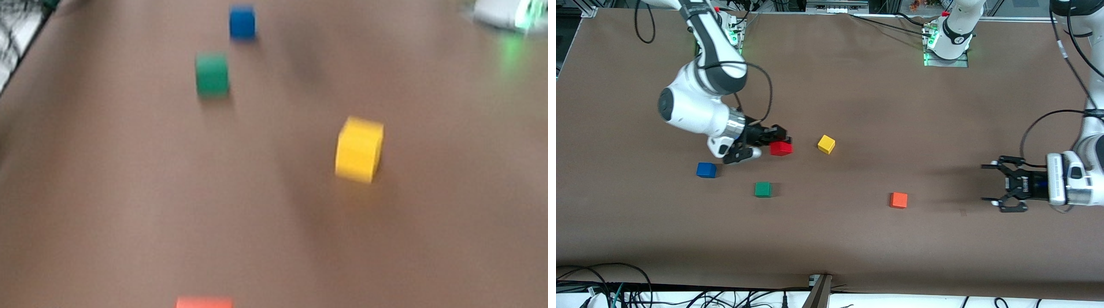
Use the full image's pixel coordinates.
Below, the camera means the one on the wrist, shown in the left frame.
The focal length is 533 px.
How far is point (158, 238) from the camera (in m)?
0.58
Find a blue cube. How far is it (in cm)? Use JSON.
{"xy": [243, 22], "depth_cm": 103.4}
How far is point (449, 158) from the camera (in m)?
0.72
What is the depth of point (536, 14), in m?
1.11
